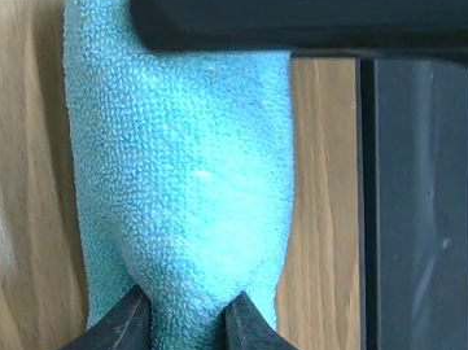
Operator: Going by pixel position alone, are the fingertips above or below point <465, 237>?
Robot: below
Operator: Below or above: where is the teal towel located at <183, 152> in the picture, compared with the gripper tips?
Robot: above
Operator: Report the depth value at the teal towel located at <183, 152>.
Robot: 0.111 m
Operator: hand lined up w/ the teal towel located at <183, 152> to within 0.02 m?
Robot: no
